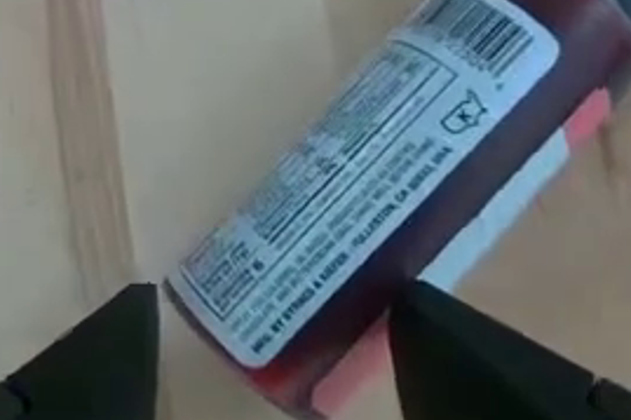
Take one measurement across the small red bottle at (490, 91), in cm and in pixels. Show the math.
Physical span ≈ 3.0 cm
Opposite edges: (409, 16), (563, 157)
Apparent span = √((563 − 409)² + (157 − 16)²) = 209 px
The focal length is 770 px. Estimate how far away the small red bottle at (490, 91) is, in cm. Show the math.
Depth = focal length × physical span ÷ apparent span = 770 × 3.0 ÷ 209 = 11.1 cm
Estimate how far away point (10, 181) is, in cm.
15.7
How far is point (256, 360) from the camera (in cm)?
10.5
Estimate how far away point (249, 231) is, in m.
0.11
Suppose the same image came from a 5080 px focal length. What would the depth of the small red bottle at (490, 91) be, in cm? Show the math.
Depth = focal length × physical span ÷ apparent span = 5080 × 3.0 ÷ 209 = 72.9 cm
